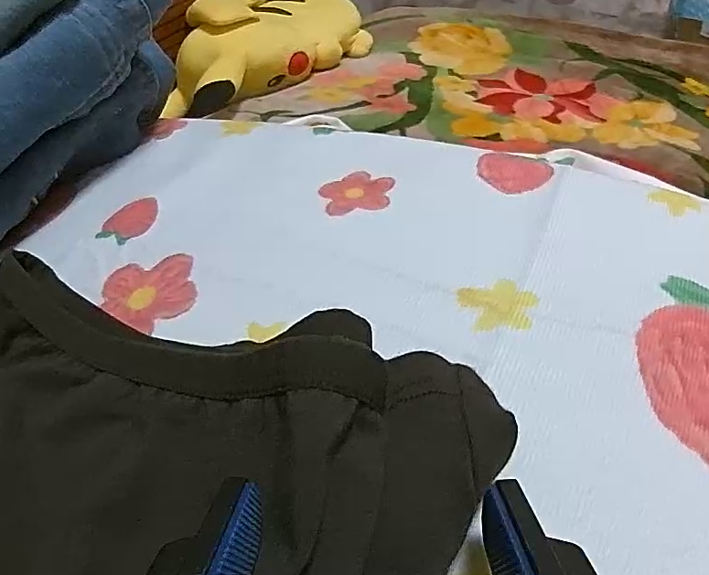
**Which sits further from the lens, the bedsheet at pixel 559,257 or the point at 121,542?**
The bedsheet at pixel 559,257 is more distant.

**Say how far the bedsheet at pixel 559,257 is from the point at 227,0.**
Roughly 0.954 m in a straight line.

**Distance of the point at 323,356 from the lens?**
I'd say 0.161 m.

**Tell me the distance between the camera and the point at 455,452.**
The camera is 0.142 m from the point at 455,452.

**What depth would a depth sensor at the camera report for the point at 668,485?**
The point at 668,485 sits about 0.141 m away.

**As seen in the photo, which lies farther from the camera: the point at 134,199 or the point at 308,45?**
The point at 308,45, by depth.

